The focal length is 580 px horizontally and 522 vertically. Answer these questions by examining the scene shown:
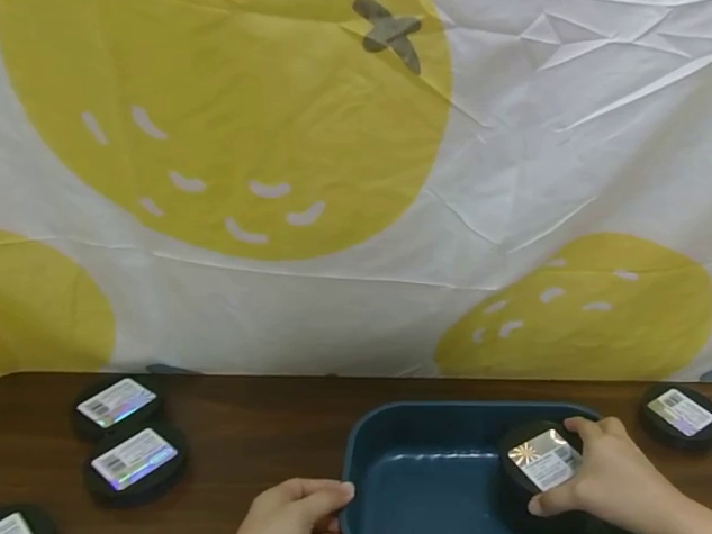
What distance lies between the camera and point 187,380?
0.685 meters

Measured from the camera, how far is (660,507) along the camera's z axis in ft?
1.190

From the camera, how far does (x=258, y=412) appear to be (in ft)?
2.117

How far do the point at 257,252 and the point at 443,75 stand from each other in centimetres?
23.1

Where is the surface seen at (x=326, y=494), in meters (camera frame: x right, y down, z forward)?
(-0.019, 0.183, 0.445)

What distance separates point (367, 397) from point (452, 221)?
0.281 metres

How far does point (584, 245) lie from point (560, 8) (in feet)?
0.741

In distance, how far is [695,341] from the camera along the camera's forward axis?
58.9 cm

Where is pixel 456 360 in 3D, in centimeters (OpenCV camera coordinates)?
(11.0, 11.3, 63.0)

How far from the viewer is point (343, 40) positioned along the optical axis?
1.284ft

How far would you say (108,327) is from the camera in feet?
2.035

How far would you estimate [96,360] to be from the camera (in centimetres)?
65.5

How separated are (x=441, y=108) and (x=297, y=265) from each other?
0.203 meters

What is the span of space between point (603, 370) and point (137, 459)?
1.557ft

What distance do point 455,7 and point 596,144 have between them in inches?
6.31

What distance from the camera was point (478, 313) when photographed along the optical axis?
1.844 feet

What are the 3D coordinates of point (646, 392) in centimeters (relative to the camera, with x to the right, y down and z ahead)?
(31.4, 15.2, 59.8)

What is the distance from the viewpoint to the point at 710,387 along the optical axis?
61.9 cm
